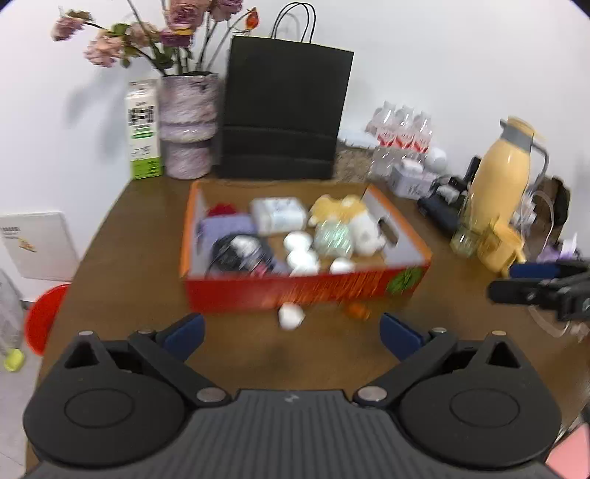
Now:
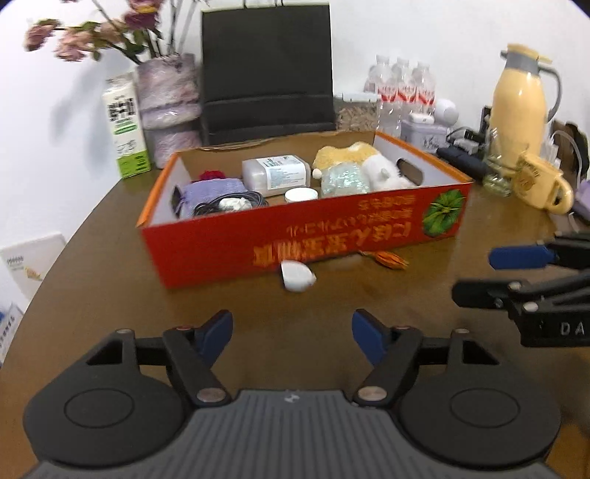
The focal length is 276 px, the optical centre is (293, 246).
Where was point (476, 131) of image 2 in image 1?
[461, 178]
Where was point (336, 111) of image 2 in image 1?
[337, 152]
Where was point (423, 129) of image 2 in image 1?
[411, 178]
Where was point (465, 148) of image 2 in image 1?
[445, 197]
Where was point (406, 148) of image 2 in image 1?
[389, 210]
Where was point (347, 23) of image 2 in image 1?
[365, 65]
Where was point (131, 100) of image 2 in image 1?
[151, 108]
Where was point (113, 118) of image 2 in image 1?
[132, 122]
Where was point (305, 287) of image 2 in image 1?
[295, 327]
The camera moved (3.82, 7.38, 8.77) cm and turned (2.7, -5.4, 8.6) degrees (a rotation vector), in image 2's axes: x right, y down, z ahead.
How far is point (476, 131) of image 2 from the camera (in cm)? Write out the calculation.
In image 1: (461, 178)
Lens distortion: too large to triangulate
Depth by eye ≈ 67.1 cm
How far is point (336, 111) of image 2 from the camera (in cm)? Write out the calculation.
In image 1: (337, 152)
Lens distortion: too large to triangulate
Depth by eye ≈ 52.5 cm
